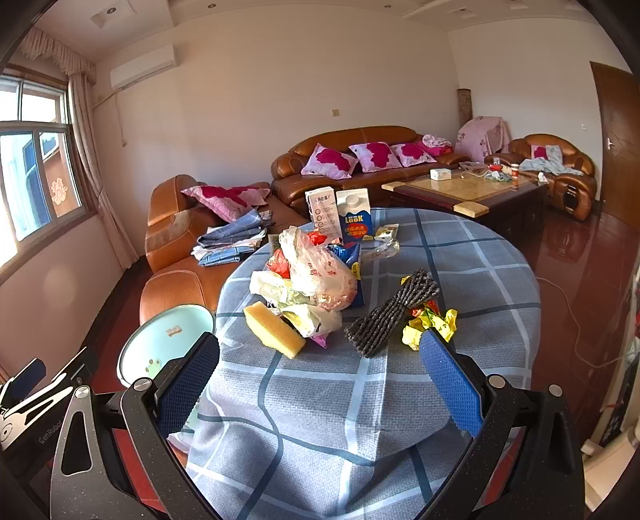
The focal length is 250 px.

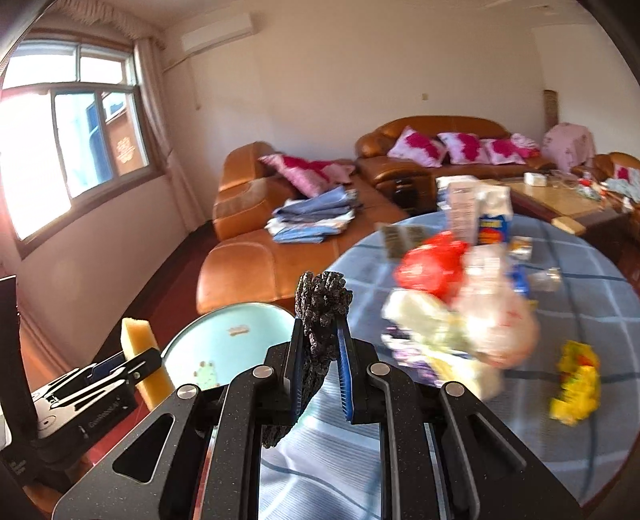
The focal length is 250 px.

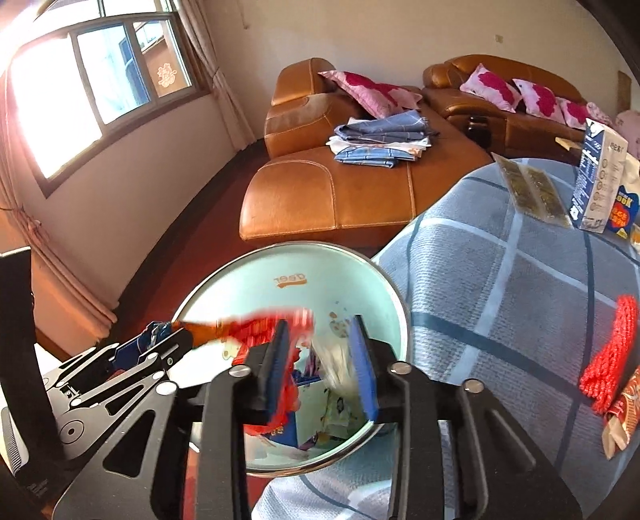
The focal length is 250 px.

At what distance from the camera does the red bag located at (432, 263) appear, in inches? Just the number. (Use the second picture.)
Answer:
8.6
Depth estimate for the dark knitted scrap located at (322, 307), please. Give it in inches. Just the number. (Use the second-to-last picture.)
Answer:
4.5
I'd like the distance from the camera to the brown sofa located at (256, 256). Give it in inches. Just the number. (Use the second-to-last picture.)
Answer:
40.1
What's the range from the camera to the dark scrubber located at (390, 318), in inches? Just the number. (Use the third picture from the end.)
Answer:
10.5
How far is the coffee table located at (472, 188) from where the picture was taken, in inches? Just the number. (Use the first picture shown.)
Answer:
50.2
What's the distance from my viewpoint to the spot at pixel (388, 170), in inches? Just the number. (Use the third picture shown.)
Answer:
29.9
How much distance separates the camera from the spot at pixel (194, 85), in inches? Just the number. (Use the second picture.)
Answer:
77.9
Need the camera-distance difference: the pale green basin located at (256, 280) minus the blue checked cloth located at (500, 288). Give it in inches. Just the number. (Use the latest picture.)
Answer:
5.1
